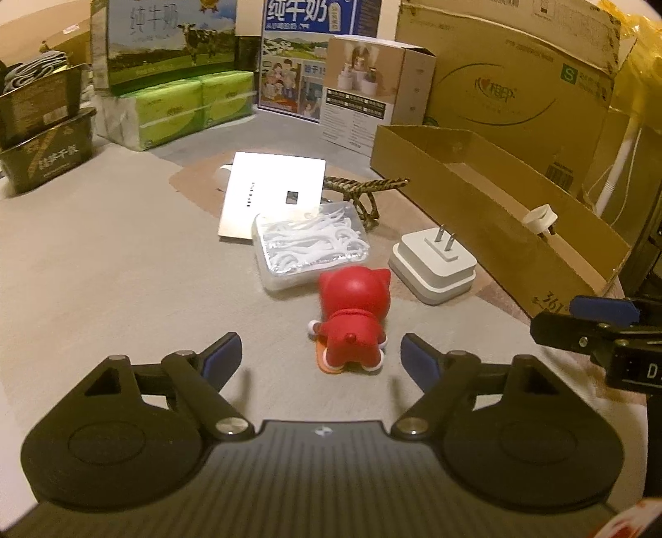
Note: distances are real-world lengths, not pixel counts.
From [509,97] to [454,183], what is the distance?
0.276 m

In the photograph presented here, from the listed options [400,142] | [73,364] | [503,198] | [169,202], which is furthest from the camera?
[503,198]

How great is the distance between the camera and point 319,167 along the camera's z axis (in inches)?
10.98

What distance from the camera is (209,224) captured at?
0.936 ft

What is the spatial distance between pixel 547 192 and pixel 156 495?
1.659 feet

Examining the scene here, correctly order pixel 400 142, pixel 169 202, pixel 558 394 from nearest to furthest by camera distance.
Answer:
1. pixel 558 394
2. pixel 169 202
3. pixel 400 142

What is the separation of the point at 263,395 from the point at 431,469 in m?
0.139

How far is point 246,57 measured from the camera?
568mm

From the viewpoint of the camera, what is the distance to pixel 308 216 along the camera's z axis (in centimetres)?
24.1

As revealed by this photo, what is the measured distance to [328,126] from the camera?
1.558ft

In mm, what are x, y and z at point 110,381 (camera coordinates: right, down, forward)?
(-65, 36, 73)

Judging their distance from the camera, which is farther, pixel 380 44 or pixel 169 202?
pixel 380 44

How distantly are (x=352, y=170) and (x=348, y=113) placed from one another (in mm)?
109

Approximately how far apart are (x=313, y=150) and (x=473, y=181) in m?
0.258

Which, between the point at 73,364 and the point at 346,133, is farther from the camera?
the point at 346,133

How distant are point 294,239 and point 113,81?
43.5 cm

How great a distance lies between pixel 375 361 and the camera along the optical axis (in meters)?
0.179

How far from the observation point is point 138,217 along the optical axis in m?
0.283

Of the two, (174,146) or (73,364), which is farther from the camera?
(174,146)

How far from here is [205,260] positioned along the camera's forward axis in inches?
9.75

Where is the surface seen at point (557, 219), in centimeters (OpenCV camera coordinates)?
(34.6, -6.2, 35.4)

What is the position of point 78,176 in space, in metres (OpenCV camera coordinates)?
(-0.371, -0.131, 0.346)

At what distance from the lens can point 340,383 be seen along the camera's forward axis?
180 mm
